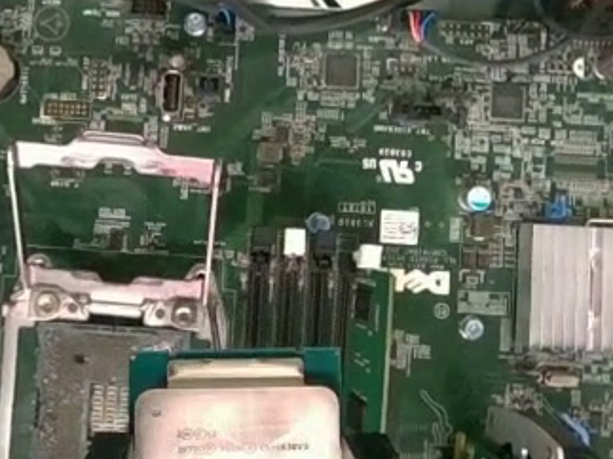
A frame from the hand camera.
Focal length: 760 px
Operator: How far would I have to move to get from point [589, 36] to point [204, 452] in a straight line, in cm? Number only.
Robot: 19.5
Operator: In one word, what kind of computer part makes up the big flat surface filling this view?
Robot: Motherboard
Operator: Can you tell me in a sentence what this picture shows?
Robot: A close view looks down on a green Dell computer motherboard, with a processor held in front of the camera near an open metal socket frame and some memory slots.
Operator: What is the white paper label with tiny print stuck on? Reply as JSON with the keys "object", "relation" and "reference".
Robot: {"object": "white label", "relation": "on", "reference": "green circuit board"}
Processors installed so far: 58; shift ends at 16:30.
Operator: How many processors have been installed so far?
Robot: So far, 58 processors have been installed.
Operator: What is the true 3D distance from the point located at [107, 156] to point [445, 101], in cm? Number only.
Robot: 11.8
